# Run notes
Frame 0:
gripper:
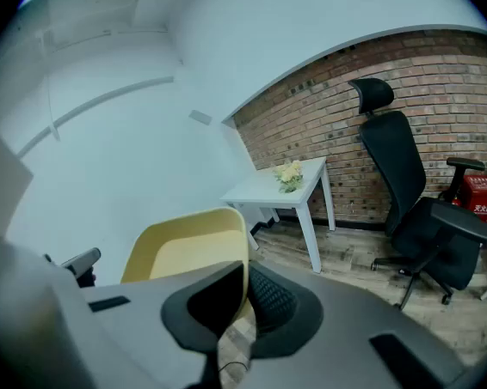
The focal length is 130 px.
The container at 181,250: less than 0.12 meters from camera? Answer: No
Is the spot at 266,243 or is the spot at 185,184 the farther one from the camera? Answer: The spot at 266,243
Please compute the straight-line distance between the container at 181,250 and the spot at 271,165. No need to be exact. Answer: 1.3 meters
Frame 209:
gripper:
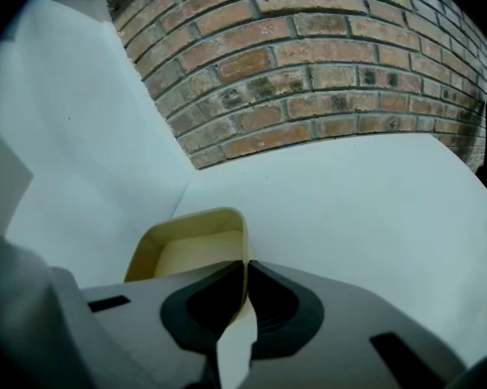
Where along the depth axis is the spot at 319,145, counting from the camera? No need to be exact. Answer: 0.3 meters
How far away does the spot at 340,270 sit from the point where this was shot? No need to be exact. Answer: 0.1 meters
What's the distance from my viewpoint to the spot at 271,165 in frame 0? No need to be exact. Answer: 1.4 meters
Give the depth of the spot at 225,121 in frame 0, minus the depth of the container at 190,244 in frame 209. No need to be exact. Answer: 1.2 meters
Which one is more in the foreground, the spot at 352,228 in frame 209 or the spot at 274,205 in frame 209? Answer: The spot at 352,228 in frame 209
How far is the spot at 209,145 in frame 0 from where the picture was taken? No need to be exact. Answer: 1.4 meters
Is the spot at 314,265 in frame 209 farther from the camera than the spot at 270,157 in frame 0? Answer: No
